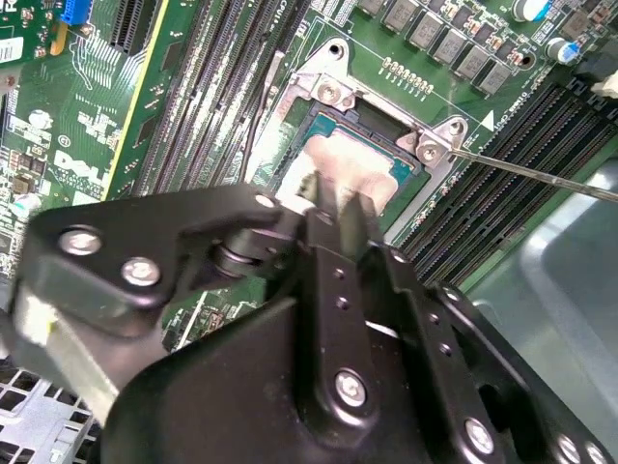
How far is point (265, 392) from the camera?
64 millimetres

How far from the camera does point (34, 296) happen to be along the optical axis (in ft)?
0.214

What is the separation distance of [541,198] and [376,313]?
0.104 m

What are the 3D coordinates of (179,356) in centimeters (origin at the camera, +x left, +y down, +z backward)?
(2.1, 2.1, -6.3)

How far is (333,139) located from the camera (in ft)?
0.492

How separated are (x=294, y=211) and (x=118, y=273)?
6.5cm

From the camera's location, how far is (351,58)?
14.1cm

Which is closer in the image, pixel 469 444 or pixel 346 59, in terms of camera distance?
pixel 469 444

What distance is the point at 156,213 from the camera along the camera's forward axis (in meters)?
0.087

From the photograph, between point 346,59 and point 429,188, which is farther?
point 429,188

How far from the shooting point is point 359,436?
0.061 m

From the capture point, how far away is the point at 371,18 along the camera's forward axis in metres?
0.134

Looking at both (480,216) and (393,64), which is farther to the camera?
(480,216)

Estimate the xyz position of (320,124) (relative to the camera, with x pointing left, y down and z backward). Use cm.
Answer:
(-0.5, -4.1, -15.0)

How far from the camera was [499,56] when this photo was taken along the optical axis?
13.8cm

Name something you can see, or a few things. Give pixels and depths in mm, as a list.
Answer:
- cpu (340, 167): 156 mm

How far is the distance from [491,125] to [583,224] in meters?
0.060

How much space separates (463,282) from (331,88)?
11.7cm
